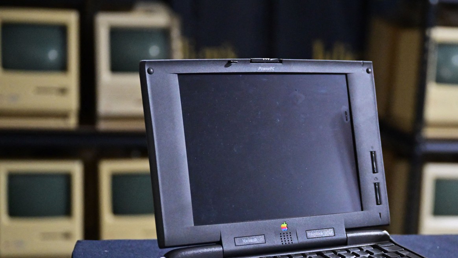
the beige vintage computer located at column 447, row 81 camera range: 2.8 m
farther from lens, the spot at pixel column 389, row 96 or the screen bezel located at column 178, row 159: the spot at pixel column 389, row 96
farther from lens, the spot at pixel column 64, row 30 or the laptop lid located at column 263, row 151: the spot at pixel column 64, row 30
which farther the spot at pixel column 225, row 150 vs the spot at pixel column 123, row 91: the spot at pixel column 123, row 91
